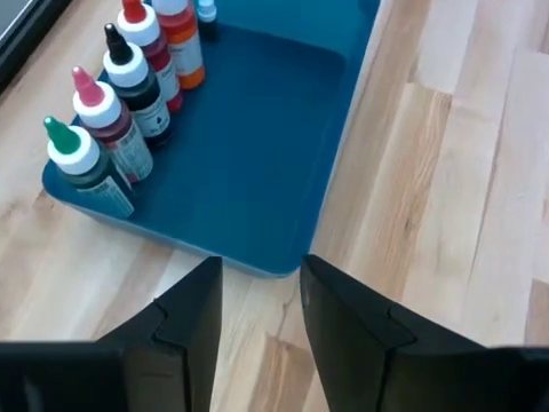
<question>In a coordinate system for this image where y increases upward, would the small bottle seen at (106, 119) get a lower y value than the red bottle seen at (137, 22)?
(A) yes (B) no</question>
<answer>A</answer>
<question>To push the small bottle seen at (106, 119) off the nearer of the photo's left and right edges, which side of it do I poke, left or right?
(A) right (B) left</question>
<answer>A</answer>
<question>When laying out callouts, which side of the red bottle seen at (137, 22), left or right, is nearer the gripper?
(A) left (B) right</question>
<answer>B</answer>
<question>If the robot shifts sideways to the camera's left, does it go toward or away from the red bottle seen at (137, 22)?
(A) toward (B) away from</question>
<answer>A</answer>
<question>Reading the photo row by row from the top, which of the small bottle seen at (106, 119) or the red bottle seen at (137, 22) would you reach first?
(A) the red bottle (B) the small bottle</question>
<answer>A</answer>
